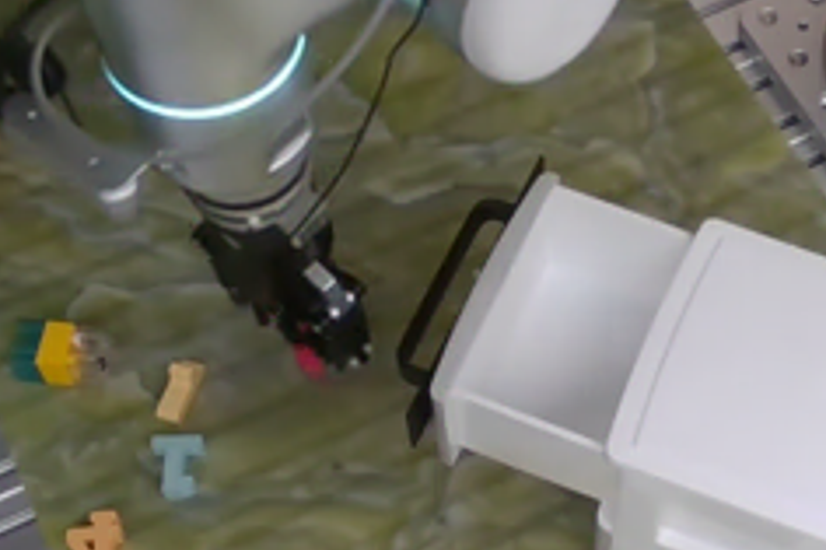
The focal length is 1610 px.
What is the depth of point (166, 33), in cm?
73.0
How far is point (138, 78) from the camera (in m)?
0.77
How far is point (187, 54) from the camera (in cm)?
74.4
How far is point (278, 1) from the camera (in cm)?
76.1
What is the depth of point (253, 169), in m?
0.83
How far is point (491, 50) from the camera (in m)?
0.73
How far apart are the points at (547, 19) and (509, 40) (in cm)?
2.0
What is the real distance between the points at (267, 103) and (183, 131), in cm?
4.3
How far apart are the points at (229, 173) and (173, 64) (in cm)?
9.2
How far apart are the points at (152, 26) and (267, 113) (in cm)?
9.2
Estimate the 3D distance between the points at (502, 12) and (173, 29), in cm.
15.0
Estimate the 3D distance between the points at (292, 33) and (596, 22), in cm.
15.1
